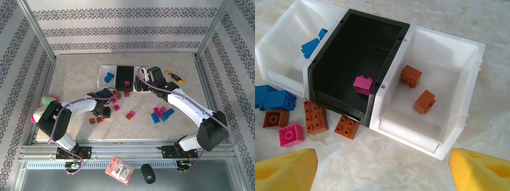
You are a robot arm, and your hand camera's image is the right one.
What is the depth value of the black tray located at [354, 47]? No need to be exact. Depth: 34 cm.
